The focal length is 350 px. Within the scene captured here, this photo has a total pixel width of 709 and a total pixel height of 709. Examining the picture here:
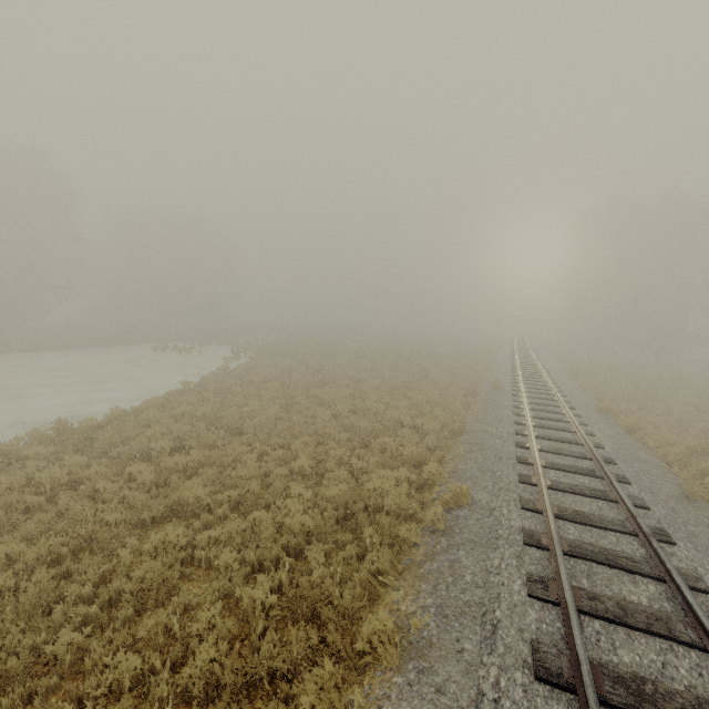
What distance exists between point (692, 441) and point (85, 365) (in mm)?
33285

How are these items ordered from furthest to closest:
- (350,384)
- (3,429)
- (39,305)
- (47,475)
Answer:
(39,305)
(350,384)
(3,429)
(47,475)

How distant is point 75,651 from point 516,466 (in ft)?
30.0

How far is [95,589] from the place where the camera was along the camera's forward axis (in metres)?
5.59

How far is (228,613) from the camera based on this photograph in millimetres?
5289

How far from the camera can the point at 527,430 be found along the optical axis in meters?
12.0

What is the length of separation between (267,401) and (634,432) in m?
15.2

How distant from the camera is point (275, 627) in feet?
16.2

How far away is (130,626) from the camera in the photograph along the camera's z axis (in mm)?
5000

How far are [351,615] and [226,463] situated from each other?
223 inches

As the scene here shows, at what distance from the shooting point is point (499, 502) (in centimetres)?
757

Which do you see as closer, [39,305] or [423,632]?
[423,632]

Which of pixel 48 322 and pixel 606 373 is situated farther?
pixel 48 322

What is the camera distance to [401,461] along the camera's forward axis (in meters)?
10.2

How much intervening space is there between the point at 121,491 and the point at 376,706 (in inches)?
278

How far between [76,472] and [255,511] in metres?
4.99

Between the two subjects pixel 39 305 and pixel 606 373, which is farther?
pixel 39 305

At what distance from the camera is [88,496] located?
309 inches

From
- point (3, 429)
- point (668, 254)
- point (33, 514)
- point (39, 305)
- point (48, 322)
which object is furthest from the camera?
point (48, 322)

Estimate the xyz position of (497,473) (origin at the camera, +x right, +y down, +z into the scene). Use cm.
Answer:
(364, 302, 898)

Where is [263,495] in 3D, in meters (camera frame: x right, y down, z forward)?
(-2.16, 3.34, 8.39)

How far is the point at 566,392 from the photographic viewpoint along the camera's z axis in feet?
61.1

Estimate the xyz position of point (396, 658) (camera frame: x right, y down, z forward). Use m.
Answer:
(0.49, 3.58, 4.17)
